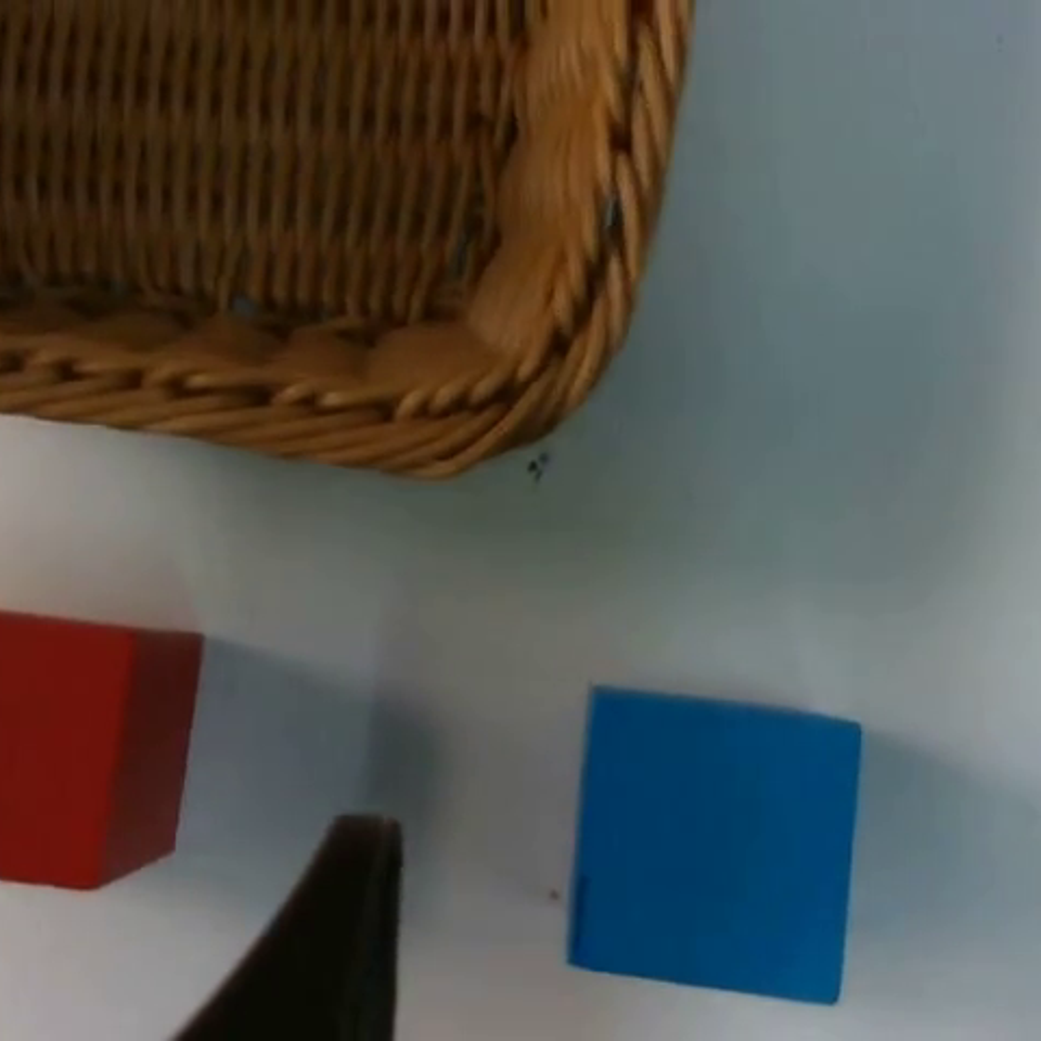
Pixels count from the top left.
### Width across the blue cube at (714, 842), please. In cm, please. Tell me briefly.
It measures about 4.8 cm.

